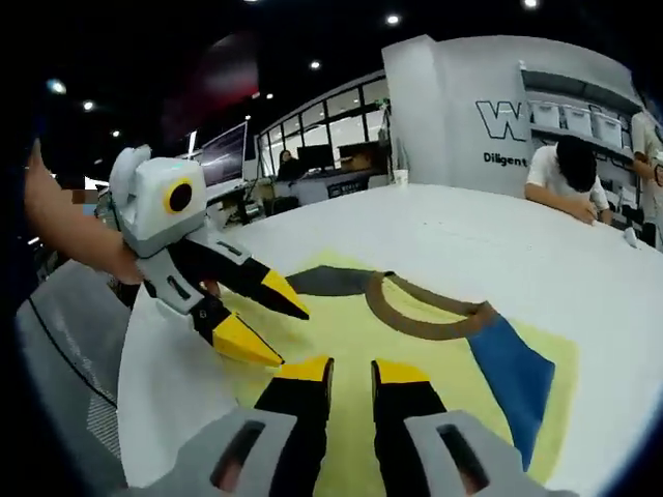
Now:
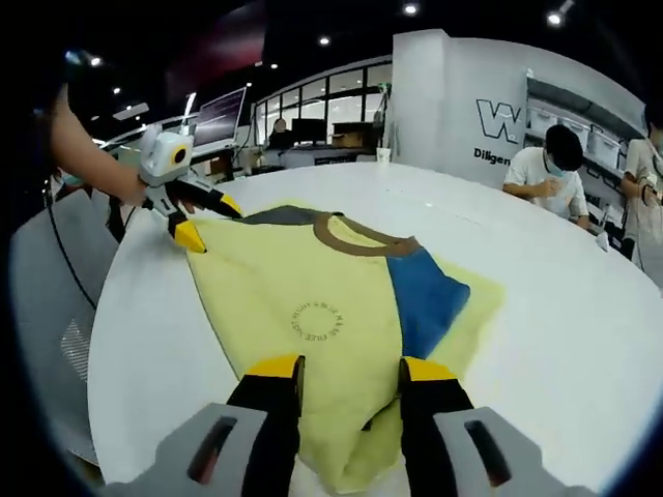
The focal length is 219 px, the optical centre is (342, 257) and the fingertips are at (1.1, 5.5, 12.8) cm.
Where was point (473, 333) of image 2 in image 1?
[560, 414]
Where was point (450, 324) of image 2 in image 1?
[543, 415]
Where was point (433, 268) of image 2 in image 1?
[516, 341]
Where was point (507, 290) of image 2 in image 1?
[579, 346]
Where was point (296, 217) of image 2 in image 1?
[341, 285]
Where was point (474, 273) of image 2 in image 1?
[550, 334]
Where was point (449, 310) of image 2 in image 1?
[541, 398]
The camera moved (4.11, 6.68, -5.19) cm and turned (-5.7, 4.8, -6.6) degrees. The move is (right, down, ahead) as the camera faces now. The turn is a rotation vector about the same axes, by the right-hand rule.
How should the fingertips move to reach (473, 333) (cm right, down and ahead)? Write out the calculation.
Match in image 1: (560, 414)
Lens distortion: too large to triangulate
Estimated depth ≈ 13.9 cm
Right of the camera ≈ 10.1 cm
Down from the camera ≈ 5.9 cm
Offset = (right, down, depth) − fingertips = (10.1, 5.9, 13.9) − (1.1, 5.5, 12.8) = (9.0, 0.4, 1.1) cm
Between the fingers? no
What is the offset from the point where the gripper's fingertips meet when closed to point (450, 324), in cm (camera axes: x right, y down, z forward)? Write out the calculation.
Match in image 1: (543, 415)
Lens distortion: too large to triangulate
Estimated depth ≈ 14.5 cm
Right of the camera ≈ 8.1 cm
Down from the camera ≈ 5.0 cm
Offset = (right, down, depth) − fingertips = (8.1, 5.0, 14.5) − (1.1, 5.5, 12.8) = (7.0, -0.5, 1.7) cm
Between the fingers? no
